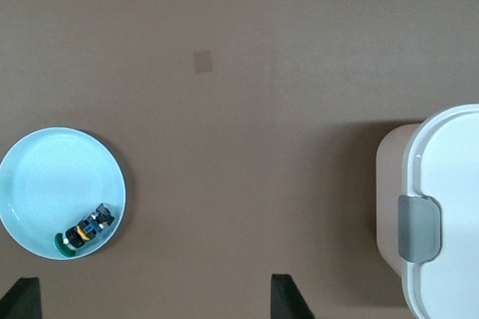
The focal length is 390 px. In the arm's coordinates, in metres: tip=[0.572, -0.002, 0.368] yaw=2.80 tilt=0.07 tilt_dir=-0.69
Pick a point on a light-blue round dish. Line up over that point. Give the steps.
Light-blue round dish: at (57, 172)
Where the gripper would land: (194, 163)
Error right in the picture ≈ -0.194 m
Error up in the picture ≈ -0.010 m
Picture right, in the arm's axes = (cos(yaw), sin(yaw)) = (cos(2.80), sin(2.80)) = (-0.942, 0.335)
Picture up, in the arm's axes = (-sin(yaw), cos(yaw)) = (-0.335, -0.942)
Move = error right × picture right + error up × picture up = -0.194 × (-0.942, 0.335) + (-0.010) × (-0.335, -0.942) = (0.186, -0.056) m
New position = tip + move = (0.572, -0.002) + (0.186, -0.056) = (0.758, -0.058) m
Length of the move = √(0.186² + (-0.056)²) = 0.194 m
Lined up to begin with (within 0.02 m)? 0.194 ≥ 0.02, so no
